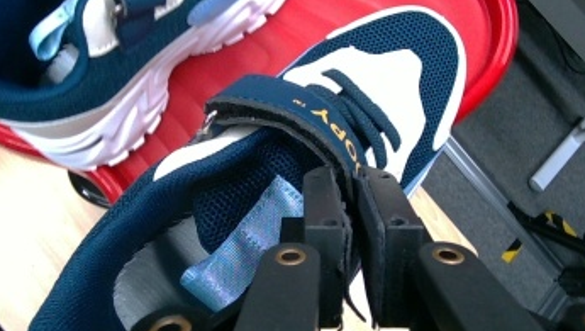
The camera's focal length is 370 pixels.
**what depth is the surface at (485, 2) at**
22.4 cm

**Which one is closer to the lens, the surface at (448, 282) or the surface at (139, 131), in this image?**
the surface at (448, 282)

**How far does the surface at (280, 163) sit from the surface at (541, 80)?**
186.8 cm

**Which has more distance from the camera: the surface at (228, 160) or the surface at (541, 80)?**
the surface at (541, 80)

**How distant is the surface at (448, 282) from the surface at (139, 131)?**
21.7 cm

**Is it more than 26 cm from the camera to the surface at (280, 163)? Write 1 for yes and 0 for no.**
0

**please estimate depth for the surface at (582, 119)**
154.1 cm

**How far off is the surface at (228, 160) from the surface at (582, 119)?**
193.2 cm

